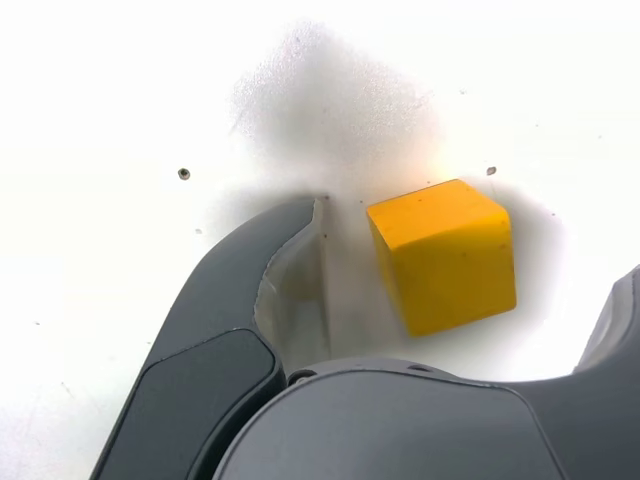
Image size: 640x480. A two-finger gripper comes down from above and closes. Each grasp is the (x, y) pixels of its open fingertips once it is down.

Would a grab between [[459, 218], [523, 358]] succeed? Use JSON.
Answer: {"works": false, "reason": "finger_hits_object"}

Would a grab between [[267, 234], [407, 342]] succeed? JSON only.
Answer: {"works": false, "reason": "slips"}

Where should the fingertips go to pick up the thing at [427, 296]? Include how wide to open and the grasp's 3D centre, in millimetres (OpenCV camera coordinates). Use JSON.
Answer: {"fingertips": [[327, 262], [526, 225]], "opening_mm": 83, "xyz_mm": [45, 1, 158]}

